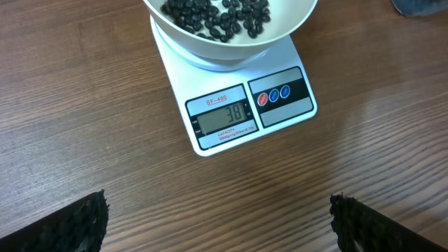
Q: Report the distance the bowl at pixel x=296, y=25 lies ahead of the fingertips along the gripper's heading.
1) 11.1 in 2) 5.6 in
A: 2
Q: left shift needed to align gripper with the bowl at pixel x=296, y=25?
1) No 2) Yes
A: 1
